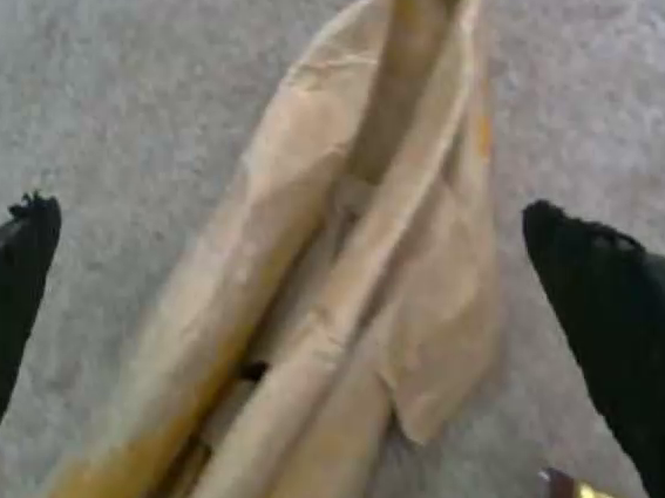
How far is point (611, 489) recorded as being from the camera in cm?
17.0

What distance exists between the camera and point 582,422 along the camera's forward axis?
0.175 m

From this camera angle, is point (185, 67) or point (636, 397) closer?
point (636, 397)

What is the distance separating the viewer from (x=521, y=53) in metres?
0.214

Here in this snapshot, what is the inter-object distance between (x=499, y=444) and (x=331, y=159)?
0.080 metres

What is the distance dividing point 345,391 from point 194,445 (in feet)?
0.126

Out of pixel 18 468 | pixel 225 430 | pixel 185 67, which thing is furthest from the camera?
pixel 185 67

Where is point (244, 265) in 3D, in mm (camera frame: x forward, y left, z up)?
(135, 21, -3)

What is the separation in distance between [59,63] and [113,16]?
26 millimetres

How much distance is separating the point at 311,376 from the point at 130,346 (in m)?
0.072

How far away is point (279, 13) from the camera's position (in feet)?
0.715

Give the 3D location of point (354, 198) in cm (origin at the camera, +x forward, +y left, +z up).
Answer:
(14.9, -0.5, 1.0)

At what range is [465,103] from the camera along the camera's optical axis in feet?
0.517

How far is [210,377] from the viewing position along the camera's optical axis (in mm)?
132

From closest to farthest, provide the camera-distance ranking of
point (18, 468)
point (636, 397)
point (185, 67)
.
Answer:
point (636, 397), point (18, 468), point (185, 67)

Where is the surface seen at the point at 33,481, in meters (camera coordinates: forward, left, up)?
(0.163, 0.090, -0.053)

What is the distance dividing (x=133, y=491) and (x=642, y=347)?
0.325ft

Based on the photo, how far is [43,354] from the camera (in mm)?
174

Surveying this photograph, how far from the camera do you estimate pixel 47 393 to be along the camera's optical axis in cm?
17.1

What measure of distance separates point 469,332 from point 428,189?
0.117 feet

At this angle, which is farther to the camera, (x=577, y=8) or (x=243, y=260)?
(x=577, y=8)

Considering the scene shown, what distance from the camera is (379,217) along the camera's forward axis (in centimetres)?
14.7

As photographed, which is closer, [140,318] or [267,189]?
[267,189]
